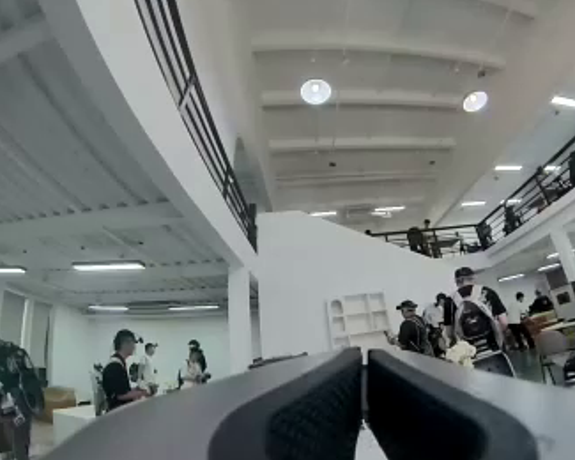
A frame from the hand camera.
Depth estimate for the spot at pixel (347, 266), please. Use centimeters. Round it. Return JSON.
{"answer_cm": 489}
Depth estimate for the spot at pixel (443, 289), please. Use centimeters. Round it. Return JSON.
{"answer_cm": 466}
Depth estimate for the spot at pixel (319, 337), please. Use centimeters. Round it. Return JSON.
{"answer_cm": 442}
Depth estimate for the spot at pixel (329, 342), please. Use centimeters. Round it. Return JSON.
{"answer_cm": 436}
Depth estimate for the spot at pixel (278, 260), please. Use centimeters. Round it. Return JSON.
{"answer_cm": 511}
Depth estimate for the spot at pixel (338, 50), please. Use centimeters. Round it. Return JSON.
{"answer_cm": 500}
